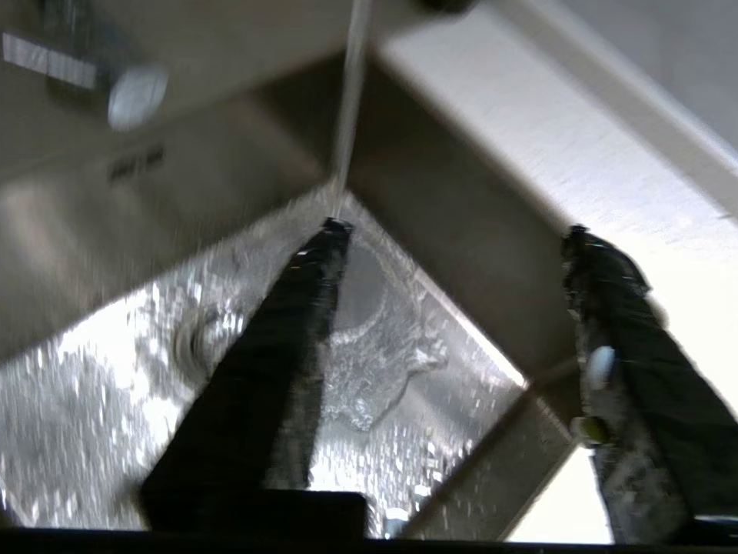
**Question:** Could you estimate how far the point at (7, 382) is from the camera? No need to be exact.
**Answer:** About 48 centimetres.

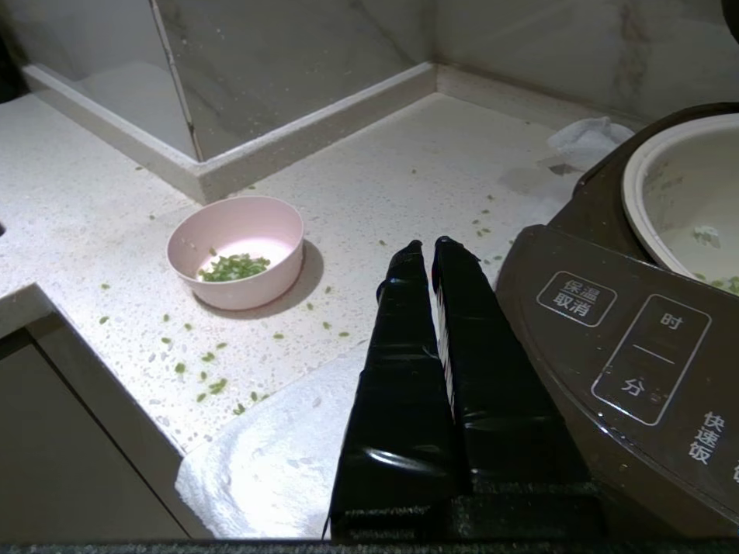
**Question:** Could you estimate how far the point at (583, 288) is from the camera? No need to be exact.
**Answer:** About 17 centimetres.

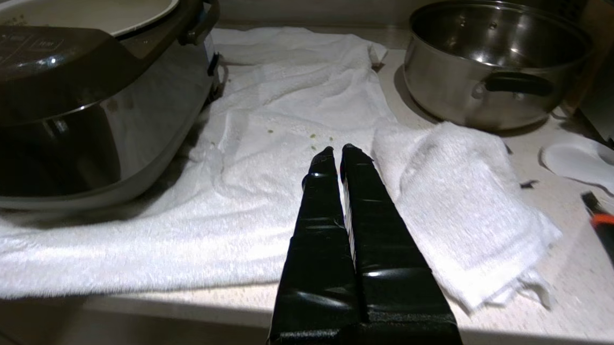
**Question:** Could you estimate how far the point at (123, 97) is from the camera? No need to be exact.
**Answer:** About 31 centimetres.

